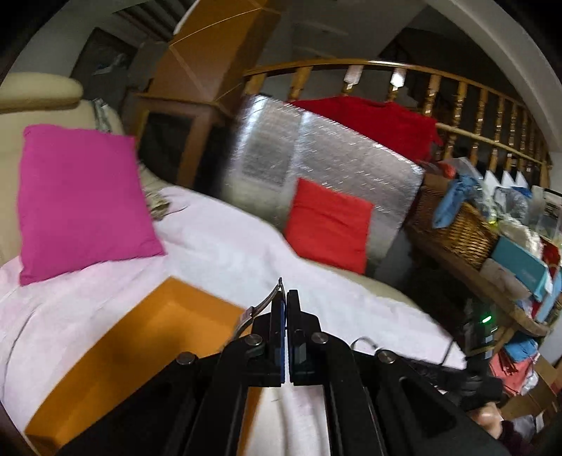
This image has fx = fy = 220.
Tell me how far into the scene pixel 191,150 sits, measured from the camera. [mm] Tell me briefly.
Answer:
The camera sees pixel 191,150 at a depth of 809 millimeters.
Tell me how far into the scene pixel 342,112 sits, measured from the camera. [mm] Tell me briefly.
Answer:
The camera sees pixel 342,112 at a depth of 903 millimeters.
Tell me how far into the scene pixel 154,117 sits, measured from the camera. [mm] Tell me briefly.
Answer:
The camera sees pixel 154,117 at a depth of 742 millimeters.
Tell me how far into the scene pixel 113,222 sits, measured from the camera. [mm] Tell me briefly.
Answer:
The camera sees pixel 113,222 at a depth of 367 millimeters.
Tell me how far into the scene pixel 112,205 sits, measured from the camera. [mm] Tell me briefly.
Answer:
The camera sees pixel 112,205 at a depth of 368 millimeters.
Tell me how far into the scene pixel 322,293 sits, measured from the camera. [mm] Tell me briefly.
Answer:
The camera sees pixel 322,293 at a depth of 576 millimeters.
